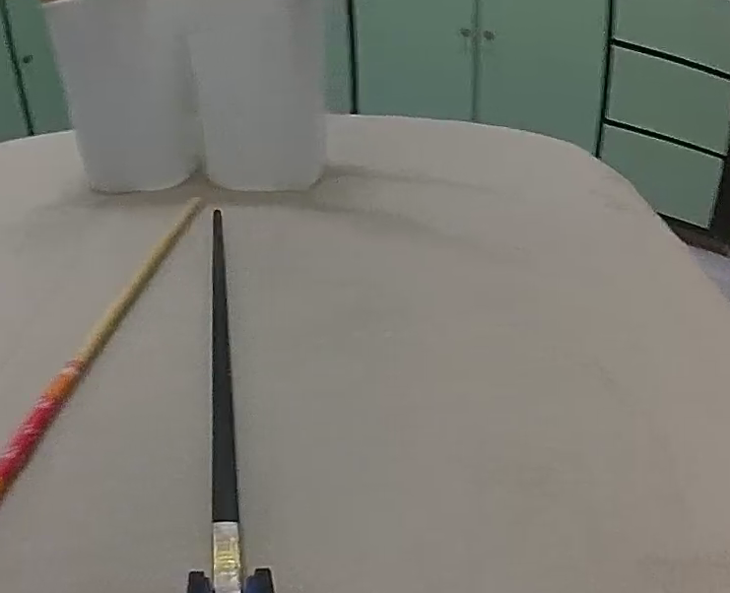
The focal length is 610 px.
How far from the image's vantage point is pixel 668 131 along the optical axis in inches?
58.09

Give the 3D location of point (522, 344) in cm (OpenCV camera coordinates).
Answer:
(5.4, 1.4, 20.3)

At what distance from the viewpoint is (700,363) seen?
202mm

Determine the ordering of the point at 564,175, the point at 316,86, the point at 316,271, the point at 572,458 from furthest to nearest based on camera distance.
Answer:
the point at 564,175, the point at 316,86, the point at 316,271, the point at 572,458

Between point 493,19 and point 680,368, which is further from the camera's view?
point 493,19

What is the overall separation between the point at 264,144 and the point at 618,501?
23.8cm

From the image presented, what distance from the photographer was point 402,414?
0.551 feet

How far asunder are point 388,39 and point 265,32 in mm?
1504

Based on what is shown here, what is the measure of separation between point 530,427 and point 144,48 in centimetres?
25.1

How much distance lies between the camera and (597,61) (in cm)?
146.2

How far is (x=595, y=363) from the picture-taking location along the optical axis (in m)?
0.196

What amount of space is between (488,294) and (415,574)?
0.130 metres

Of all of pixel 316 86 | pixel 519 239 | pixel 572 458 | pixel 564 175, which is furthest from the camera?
pixel 564 175

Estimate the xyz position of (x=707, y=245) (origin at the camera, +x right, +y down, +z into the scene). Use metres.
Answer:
(1.008, -0.201, 1.568)

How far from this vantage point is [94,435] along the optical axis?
15.4cm

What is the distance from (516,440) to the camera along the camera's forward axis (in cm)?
16.1

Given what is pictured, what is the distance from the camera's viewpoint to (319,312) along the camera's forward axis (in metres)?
0.213

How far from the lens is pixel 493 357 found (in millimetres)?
194

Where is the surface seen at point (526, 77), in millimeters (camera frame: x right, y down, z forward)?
(462, -613, 1560)

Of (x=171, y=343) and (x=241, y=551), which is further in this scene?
(x=171, y=343)

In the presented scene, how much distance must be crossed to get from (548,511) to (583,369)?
6.6cm

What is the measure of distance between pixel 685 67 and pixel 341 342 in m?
1.608
